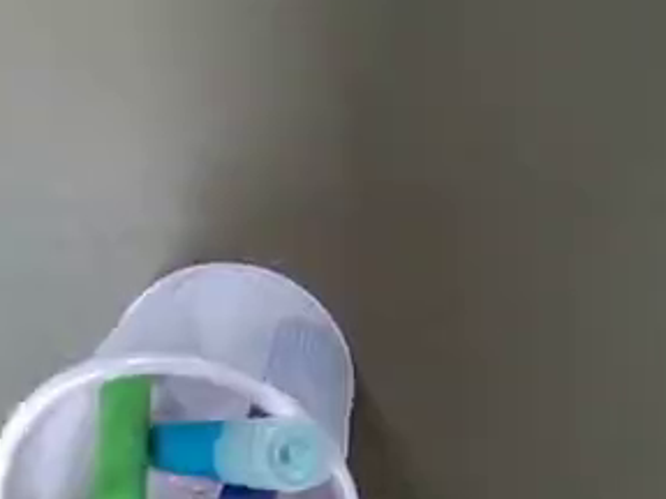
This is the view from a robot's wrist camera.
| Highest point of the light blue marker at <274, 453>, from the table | 10.2 centimeters |
